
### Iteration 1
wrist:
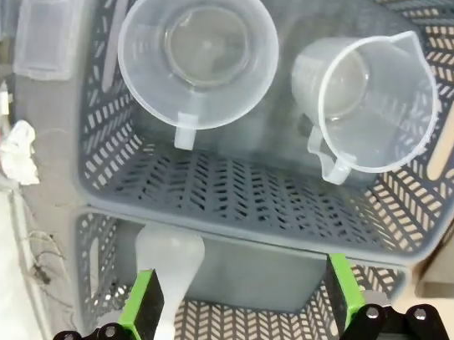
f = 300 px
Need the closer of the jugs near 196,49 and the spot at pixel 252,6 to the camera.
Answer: spot at pixel 252,6
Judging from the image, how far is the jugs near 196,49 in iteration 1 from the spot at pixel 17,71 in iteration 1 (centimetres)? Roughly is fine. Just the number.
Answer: 129
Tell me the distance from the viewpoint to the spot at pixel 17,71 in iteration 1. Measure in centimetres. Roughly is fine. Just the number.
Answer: 110

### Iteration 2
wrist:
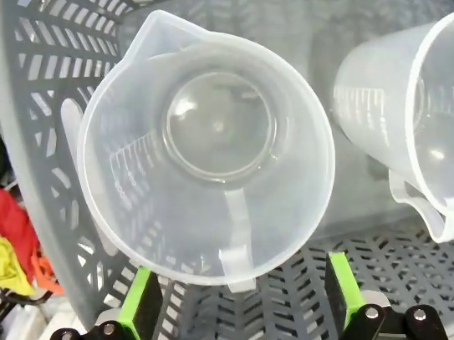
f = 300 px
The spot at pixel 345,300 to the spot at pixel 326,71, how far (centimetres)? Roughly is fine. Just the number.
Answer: 16
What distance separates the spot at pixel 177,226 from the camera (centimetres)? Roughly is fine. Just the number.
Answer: 15
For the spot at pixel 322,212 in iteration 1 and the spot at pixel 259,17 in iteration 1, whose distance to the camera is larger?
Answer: spot at pixel 322,212 in iteration 1
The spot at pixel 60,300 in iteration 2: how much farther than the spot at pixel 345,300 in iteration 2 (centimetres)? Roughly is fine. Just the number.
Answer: 125
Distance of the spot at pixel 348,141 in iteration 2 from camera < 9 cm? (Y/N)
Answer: N.
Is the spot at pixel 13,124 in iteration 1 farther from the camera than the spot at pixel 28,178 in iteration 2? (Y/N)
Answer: Y.
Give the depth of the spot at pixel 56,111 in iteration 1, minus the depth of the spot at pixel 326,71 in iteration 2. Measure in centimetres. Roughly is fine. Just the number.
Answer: 100
